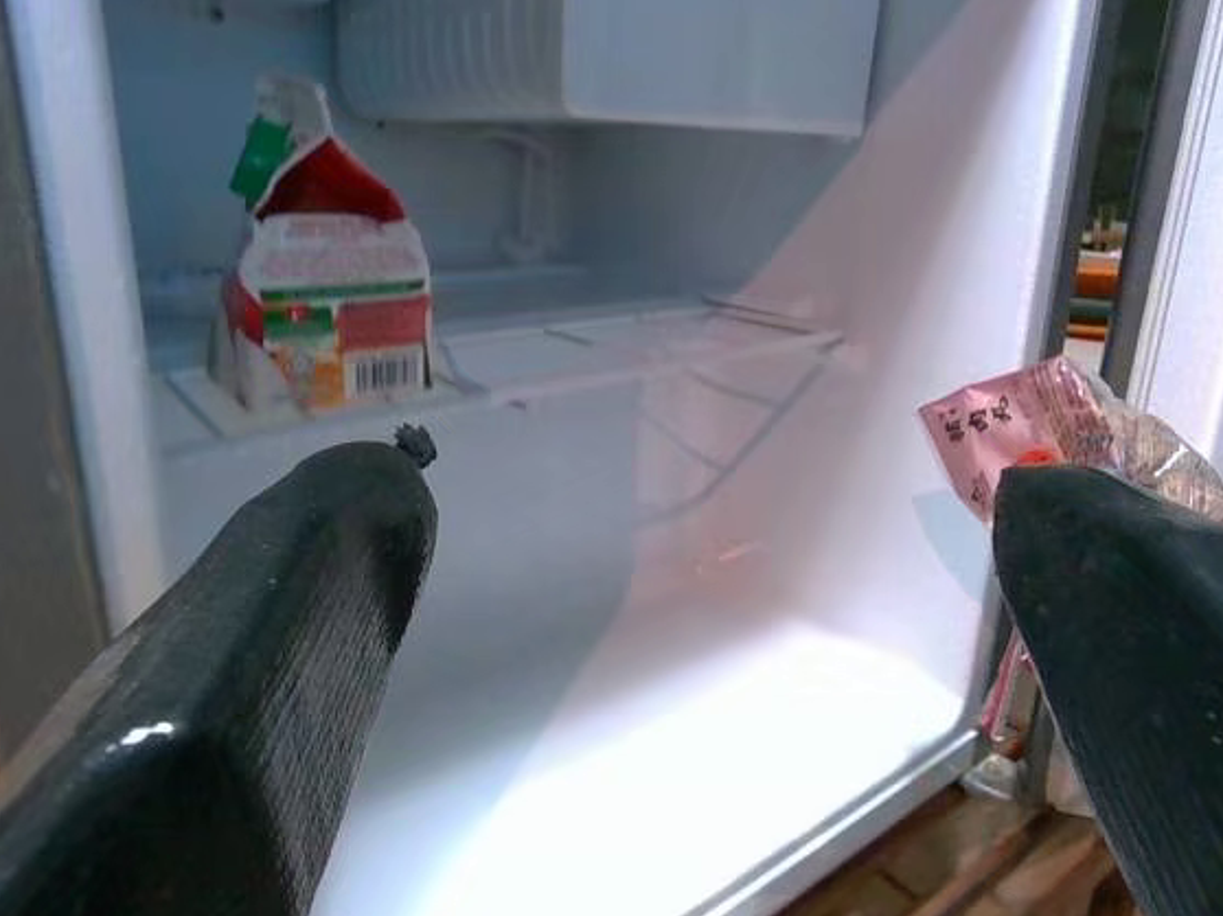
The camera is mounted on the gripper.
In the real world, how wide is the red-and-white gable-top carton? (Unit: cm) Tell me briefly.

About 6.3 cm.

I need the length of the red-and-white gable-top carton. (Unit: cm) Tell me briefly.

It comes to about 11.3 cm.

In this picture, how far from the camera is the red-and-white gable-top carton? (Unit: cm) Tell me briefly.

The depth is 32.5 cm.

